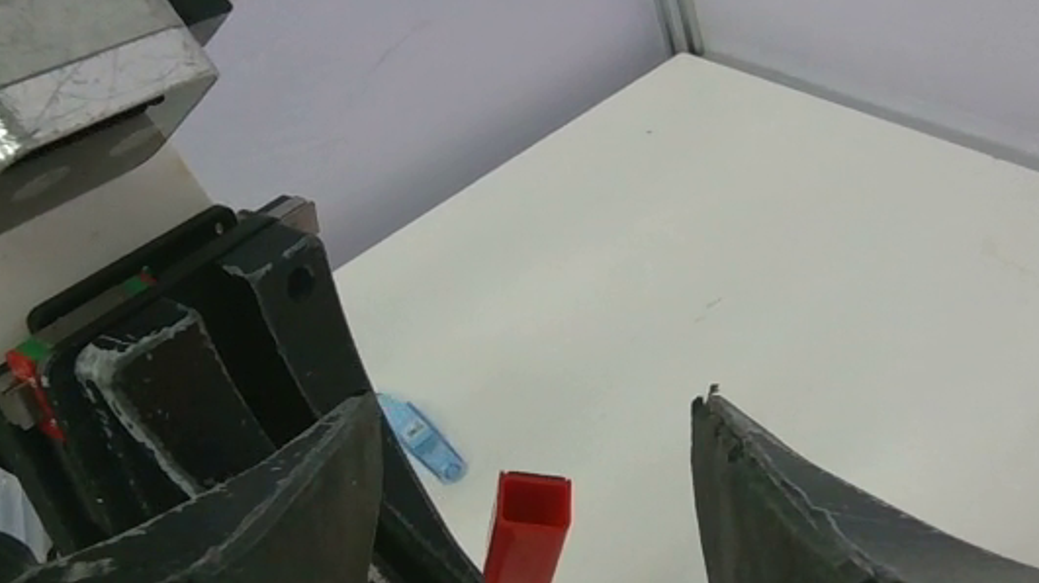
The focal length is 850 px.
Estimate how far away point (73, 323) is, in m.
0.158
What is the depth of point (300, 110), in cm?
77.1
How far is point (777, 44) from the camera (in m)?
0.817
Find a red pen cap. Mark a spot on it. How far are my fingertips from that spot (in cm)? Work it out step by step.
Where the fingertips would meet: pixel (534, 411), depth ≈ 15.0 cm
Red pen cap: pixel (533, 497), depth ≈ 15.3 cm
Forward = object depth - fingertip depth = 15.3 - 15.0 = 0.3 cm
Right of the fingertips ≈ 0.0 cm
Down from the fingertips ≈ 1.6 cm
Distance = sqrt(forward^2 + right^2 + down^2) = sqrt(0.3^2 + 0.0^2 + 1.6^2) = 1.6 cm
